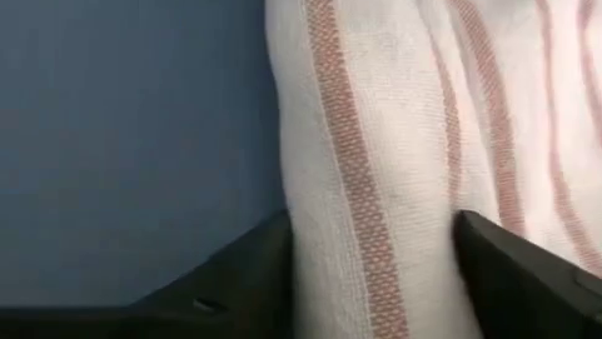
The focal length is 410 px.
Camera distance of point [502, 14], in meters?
about 0.128 m

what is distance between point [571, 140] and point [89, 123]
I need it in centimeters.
about 15.2 cm

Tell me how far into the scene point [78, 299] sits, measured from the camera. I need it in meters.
about 0.105 m

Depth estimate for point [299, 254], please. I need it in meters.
about 0.092 m

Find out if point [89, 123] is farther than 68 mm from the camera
yep

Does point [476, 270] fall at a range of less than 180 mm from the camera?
yep

